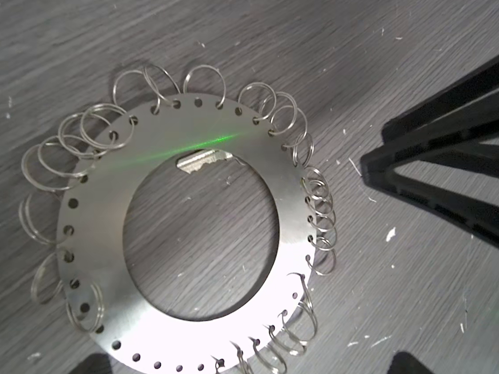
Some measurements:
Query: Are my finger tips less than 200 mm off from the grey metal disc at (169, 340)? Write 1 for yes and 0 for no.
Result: 1
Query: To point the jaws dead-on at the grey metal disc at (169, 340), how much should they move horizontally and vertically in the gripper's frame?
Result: 38 mm to the left, 40 mm down
